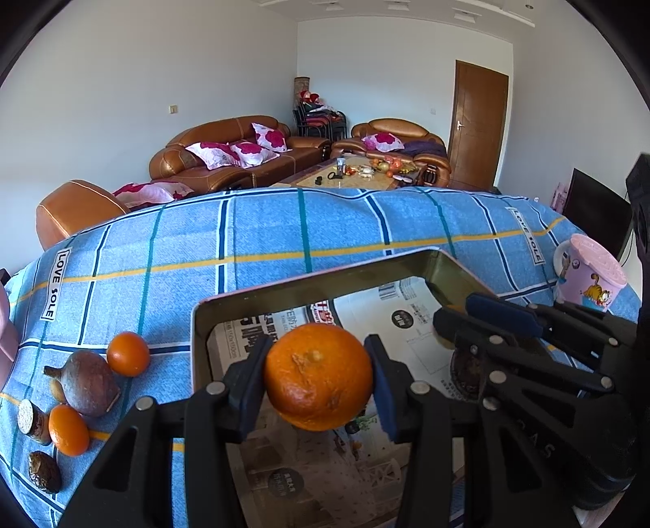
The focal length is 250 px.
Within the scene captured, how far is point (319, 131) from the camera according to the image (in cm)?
316.5

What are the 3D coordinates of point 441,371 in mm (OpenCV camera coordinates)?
(87, 66, 151)

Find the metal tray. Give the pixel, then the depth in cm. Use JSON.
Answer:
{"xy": [284, 284], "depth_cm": 16.5}

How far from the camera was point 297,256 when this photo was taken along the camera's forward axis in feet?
0.720

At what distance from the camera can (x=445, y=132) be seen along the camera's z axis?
2.988 metres

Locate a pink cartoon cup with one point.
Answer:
(589, 276)

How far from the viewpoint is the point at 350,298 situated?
0.197 meters

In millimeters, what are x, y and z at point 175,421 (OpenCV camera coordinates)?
(-47, 47, 62)

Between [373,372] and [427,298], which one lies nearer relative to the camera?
[373,372]

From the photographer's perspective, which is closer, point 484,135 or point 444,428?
point 444,428

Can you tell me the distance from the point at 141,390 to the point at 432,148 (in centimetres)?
343.6

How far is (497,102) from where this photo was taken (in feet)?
7.657

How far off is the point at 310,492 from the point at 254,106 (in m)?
3.627

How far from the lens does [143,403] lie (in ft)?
0.199

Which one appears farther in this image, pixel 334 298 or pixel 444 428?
pixel 334 298

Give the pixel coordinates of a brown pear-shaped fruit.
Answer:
(87,384)

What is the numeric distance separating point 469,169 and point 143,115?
4383 millimetres

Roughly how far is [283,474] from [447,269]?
0.193m

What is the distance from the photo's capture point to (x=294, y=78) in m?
3.143

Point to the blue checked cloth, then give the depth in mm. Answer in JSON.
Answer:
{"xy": [284, 228], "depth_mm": 227}

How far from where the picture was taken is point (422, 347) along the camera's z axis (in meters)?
0.169
